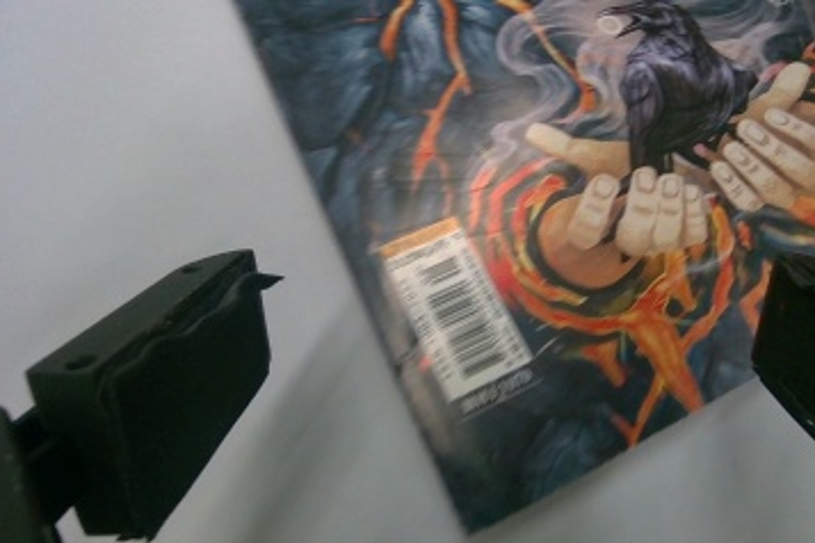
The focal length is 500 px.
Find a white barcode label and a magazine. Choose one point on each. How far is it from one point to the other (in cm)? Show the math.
White barcode label: pixel (457, 311), depth ≈ 12.4 cm
Magazine: pixel (590, 238), depth ≈ 13.2 cm
Offset across the image ≈ 4.0 cm
Depth offset = 13.2 − 12.4 = 0.8 cm
Distance = √(offset across the image² + depth offset²) = √(4.0² + 0.8²) = 4.1 cm
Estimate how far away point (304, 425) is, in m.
0.113
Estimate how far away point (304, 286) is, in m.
0.125
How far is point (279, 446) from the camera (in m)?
0.112
